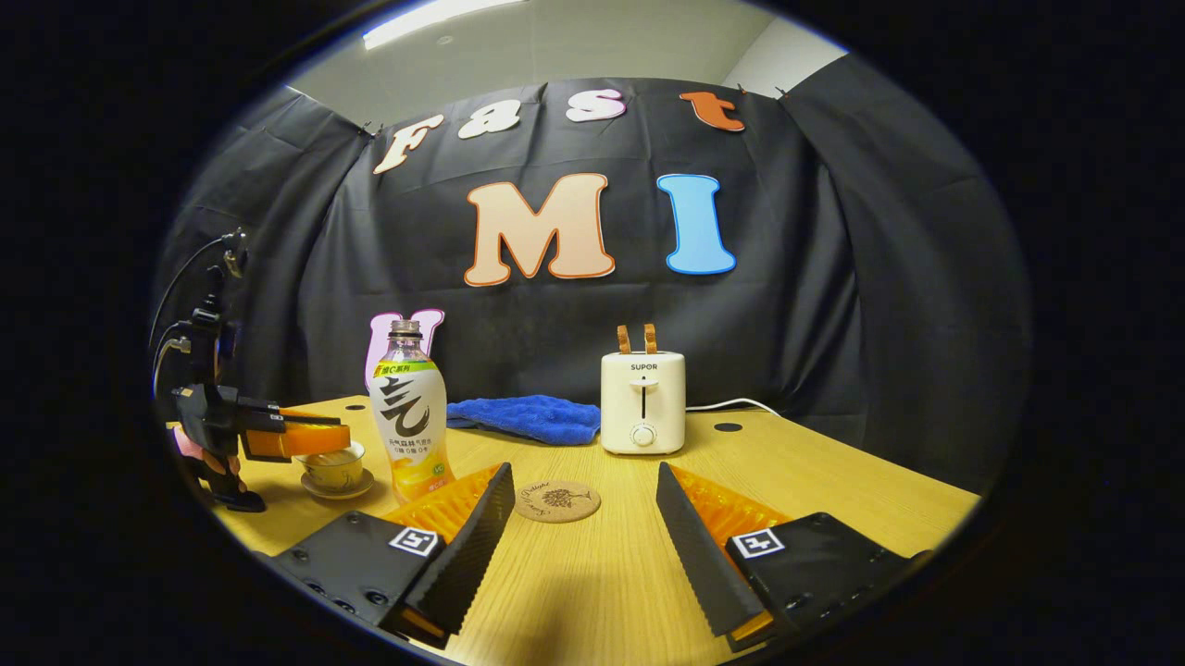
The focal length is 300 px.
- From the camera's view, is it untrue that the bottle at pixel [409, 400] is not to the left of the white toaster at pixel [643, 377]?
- yes
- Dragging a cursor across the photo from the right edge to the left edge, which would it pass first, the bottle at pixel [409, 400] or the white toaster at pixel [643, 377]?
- the white toaster
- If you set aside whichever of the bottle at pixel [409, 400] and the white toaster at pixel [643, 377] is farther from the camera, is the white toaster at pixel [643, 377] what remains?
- no
